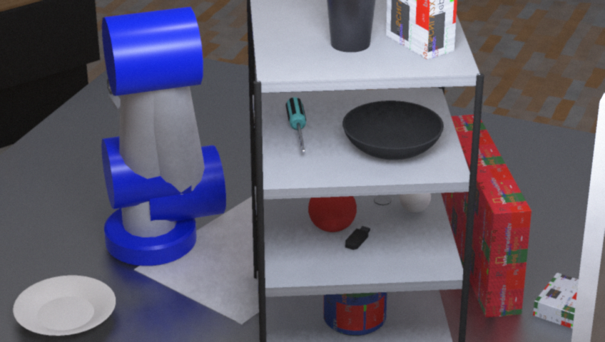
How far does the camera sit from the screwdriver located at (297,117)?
179 cm

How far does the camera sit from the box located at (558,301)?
195 cm

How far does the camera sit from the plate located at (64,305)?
198 cm

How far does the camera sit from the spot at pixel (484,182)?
194 cm

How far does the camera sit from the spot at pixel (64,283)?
201 cm

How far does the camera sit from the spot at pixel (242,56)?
441 cm

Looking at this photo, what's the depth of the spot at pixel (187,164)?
200 cm

